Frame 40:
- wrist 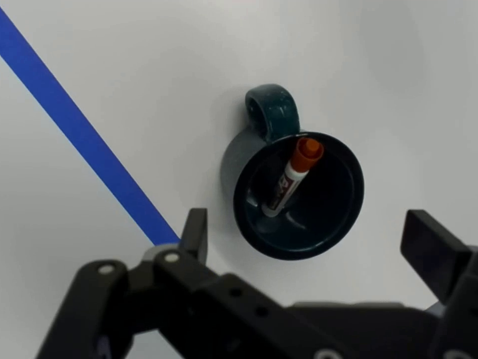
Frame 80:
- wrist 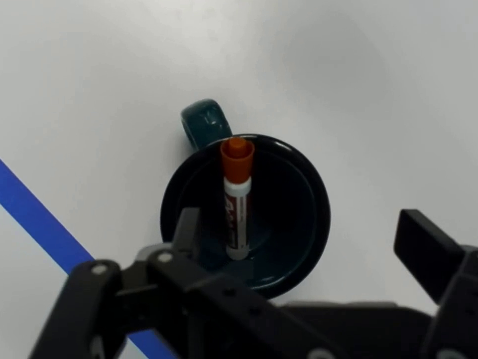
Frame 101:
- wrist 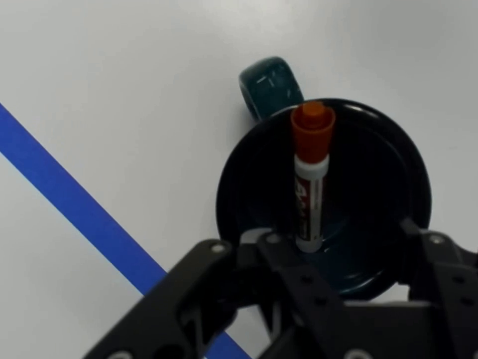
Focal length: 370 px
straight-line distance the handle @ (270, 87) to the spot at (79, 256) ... 7.3 in
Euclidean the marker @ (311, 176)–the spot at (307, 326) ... 4.1 in
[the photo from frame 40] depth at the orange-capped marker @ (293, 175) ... 10.7 in
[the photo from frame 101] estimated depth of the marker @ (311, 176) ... 6.9 in
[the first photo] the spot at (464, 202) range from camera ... 16.3 in
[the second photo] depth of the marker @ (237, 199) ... 9.0 in
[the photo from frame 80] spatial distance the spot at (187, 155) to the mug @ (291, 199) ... 3.9 in
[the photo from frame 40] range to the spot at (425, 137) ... 15.0 in
